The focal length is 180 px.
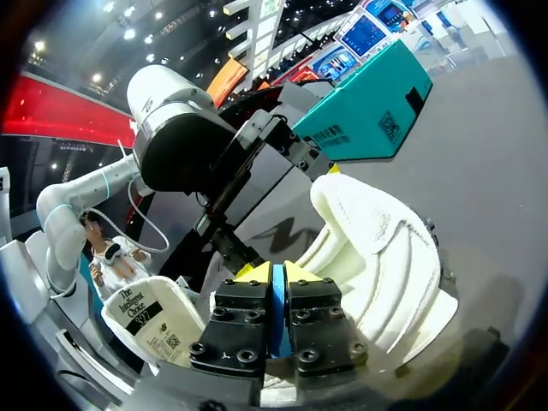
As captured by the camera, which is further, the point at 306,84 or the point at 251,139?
the point at 306,84

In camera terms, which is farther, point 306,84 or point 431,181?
point 306,84

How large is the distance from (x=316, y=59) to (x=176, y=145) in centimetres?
796.1

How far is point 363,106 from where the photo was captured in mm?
231

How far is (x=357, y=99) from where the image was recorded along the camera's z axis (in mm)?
228

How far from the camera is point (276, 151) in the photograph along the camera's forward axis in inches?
98.92

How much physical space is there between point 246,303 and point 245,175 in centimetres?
11.9

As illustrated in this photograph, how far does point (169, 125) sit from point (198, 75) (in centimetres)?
707.4

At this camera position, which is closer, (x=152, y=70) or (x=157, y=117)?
(x=157, y=117)

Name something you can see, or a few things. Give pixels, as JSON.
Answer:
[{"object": "thin blue insole", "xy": [277, 313]}]

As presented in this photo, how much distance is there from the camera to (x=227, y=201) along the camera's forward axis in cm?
17.3

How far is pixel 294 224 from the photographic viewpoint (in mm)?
389

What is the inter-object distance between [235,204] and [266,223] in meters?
2.100

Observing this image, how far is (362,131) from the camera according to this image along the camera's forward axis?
0.269m

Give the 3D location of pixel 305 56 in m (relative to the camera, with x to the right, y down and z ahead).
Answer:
(1.153, -5.909, 5.941)

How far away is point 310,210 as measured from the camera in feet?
1.242

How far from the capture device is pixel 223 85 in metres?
5.395

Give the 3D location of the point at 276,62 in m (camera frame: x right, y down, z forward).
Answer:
(-0.036, -5.401, 5.882)
